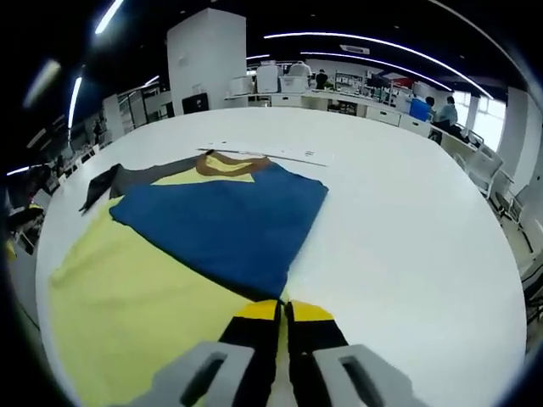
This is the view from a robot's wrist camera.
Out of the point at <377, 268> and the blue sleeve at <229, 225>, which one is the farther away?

The blue sleeve at <229, 225>.

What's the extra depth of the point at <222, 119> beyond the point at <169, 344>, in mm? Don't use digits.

Five hundred thirty-four millimetres.

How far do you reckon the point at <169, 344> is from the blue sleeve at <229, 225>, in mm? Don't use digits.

One hundred twenty-five millimetres.

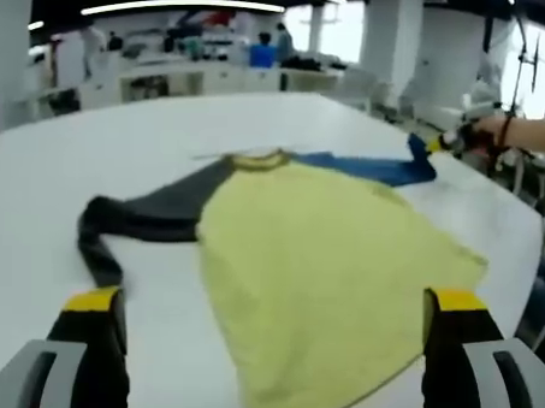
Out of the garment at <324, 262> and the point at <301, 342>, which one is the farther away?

The garment at <324, 262>.

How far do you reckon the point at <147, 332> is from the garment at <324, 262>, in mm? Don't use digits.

Two hundred two millimetres.

